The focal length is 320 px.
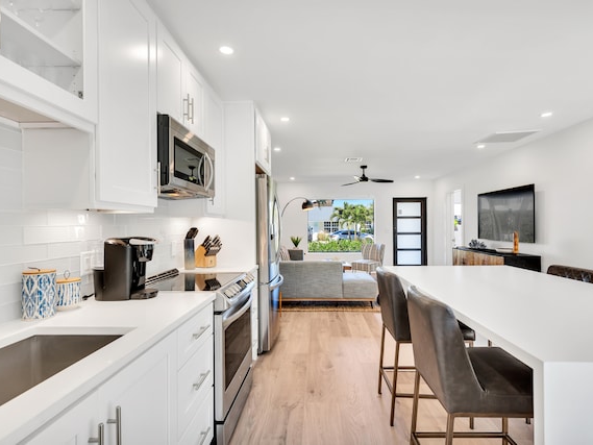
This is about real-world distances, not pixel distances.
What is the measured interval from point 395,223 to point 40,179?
8.36m

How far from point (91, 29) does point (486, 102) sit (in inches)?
124

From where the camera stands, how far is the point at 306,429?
6.63 feet

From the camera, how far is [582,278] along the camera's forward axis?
2.28m

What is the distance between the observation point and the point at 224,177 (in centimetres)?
291

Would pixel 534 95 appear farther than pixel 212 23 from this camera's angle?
Yes

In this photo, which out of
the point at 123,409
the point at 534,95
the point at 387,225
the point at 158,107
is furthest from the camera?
the point at 387,225

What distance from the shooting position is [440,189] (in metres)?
8.15

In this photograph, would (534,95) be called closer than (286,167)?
Yes

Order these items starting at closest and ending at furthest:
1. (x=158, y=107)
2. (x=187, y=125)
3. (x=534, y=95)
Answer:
1. (x=158, y=107)
2. (x=187, y=125)
3. (x=534, y=95)

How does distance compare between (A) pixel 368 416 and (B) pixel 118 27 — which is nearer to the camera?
(B) pixel 118 27

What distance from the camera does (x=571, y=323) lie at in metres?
1.18

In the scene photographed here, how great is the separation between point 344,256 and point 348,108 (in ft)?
19.2

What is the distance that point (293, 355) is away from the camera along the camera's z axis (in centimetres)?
316

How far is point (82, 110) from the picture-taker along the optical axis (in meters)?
1.18

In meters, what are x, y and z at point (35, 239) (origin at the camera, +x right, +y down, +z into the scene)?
(-1.09, 0.07, 1.39)

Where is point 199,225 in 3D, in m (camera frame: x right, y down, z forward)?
(-0.88, 0.03, 2.99)

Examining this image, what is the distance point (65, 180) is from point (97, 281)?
58 cm

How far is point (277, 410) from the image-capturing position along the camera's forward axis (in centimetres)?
225

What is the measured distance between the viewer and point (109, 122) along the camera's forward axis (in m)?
1.34

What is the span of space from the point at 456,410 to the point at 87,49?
1928 mm

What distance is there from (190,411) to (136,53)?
5.50ft

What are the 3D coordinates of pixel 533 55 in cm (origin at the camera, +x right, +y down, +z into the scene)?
(162, -114, 218)
